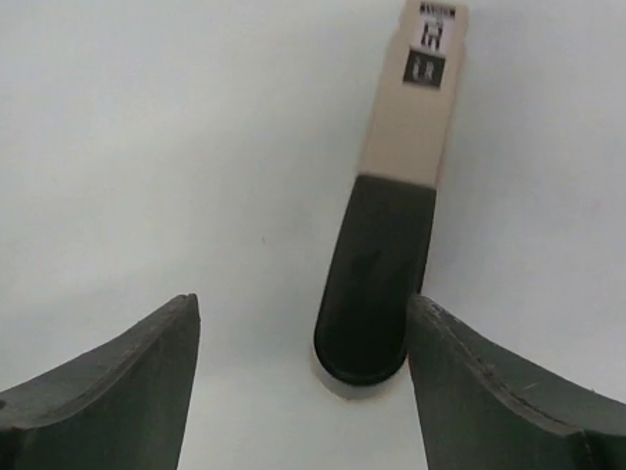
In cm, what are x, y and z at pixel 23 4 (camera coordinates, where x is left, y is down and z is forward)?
(14.0, -11.2, 26.3)

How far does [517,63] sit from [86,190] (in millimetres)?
192

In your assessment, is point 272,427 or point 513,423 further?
point 272,427

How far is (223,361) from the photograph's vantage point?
0.214 metres

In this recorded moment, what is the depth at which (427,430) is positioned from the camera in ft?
0.399

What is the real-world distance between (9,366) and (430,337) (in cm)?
18.5

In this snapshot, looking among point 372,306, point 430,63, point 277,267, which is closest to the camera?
point 372,306

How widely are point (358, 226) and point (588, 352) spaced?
0.104m

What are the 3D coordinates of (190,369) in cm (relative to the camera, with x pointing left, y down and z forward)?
(3.0, 3.3, 13.5)

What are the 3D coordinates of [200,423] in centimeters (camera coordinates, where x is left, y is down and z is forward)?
(4.4, 7.3, 20.9)

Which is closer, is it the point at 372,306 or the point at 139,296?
the point at 372,306

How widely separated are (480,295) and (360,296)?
0.072 m

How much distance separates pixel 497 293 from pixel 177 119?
15.2 cm

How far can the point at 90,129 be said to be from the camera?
244 mm

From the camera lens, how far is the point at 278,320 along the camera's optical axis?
8.50 inches

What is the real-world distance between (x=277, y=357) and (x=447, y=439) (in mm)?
115

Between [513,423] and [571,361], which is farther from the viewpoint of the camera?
[571,361]

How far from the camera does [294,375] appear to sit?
0.210m

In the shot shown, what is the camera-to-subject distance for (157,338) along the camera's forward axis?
0.108 meters

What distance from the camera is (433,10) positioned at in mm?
204

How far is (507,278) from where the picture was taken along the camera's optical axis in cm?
21.1

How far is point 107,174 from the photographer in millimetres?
238

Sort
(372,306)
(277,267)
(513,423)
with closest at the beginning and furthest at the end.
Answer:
(513,423)
(372,306)
(277,267)
